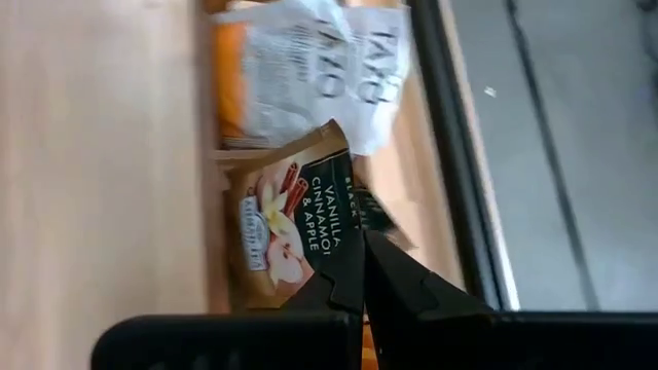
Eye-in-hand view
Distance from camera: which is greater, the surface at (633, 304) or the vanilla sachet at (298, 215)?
the surface at (633, 304)
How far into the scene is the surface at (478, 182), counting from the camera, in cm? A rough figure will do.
roughly 23 centimetres
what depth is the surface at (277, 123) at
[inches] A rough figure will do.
roughly 6 inches
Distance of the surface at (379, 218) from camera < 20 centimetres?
yes
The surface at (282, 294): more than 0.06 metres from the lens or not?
yes
